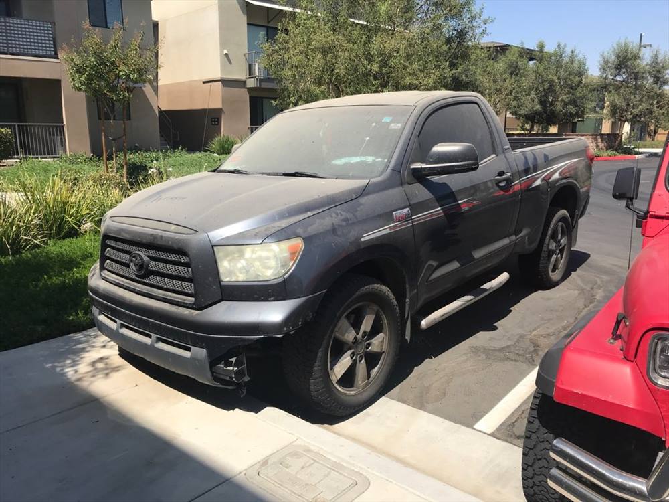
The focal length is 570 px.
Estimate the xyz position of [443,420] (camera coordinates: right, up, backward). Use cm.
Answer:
(72, -113, -383)

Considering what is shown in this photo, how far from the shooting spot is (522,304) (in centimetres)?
606

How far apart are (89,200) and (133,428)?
19.1 feet

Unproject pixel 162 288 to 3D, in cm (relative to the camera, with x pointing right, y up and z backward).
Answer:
(-105, -23, -351)

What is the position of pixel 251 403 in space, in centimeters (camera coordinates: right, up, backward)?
(-56, -103, -386)

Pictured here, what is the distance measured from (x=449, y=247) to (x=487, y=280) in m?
2.05

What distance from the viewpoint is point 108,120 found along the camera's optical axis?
68.7 ft

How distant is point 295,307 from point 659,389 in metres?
1.79

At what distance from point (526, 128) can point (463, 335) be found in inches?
1309

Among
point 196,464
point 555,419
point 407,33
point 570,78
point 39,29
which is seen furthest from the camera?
point 570,78

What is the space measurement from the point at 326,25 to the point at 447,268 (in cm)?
954

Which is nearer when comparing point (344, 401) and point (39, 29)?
point (344, 401)

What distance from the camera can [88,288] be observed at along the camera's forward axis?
4086mm

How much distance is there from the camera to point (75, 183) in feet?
33.6

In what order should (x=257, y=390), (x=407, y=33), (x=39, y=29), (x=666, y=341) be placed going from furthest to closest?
(x=39, y=29) > (x=407, y=33) > (x=257, y=390) > (x=666, y=341)

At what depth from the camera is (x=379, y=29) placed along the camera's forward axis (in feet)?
41.0

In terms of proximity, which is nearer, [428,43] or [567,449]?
[567,449]

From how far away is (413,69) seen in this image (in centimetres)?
1204

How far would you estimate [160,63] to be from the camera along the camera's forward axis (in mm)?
25594

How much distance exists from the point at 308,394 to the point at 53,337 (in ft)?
8.79

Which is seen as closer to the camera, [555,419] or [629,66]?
[555,419]

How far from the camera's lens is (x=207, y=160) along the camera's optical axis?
63.5 feet

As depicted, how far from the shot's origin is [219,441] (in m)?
3.40
